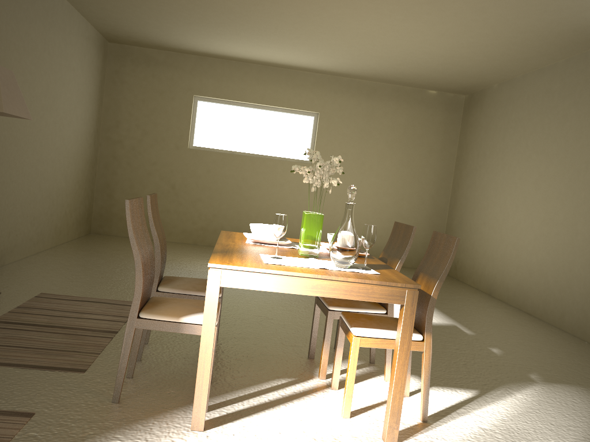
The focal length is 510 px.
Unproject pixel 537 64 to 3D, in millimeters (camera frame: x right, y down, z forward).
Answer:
(2975, -1916, 6260)

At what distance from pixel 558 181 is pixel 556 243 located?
27.7 inches

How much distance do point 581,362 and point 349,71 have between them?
5.21 m

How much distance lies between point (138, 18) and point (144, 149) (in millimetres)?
2233

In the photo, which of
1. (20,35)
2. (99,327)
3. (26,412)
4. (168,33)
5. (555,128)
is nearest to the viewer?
(26,412)

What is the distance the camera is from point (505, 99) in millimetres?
7150

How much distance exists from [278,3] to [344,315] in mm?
3622

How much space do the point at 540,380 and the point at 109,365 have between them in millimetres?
2968

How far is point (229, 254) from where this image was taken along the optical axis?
2.62 metres

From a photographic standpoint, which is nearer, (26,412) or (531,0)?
(26,412)

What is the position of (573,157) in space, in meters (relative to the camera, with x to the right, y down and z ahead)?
(3.01, -0.68, 5.53)

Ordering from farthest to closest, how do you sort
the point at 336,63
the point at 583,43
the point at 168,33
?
the point at 336,63
the point at 168,33
the point at 583,43

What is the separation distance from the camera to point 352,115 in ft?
27.5

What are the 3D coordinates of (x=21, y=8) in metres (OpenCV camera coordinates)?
(-2.63, -2.04, 4.90)

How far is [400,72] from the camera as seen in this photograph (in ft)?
24.7

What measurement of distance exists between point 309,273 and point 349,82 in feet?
21.3

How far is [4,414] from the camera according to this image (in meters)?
2.30

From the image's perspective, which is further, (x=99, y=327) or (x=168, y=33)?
(x=168, y=33)

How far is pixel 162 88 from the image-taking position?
26.4ft

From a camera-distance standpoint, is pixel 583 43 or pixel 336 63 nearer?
pixel 583 43

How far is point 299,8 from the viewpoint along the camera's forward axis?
5.31m

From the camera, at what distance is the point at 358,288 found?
239 cm

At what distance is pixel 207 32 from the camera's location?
6.65m
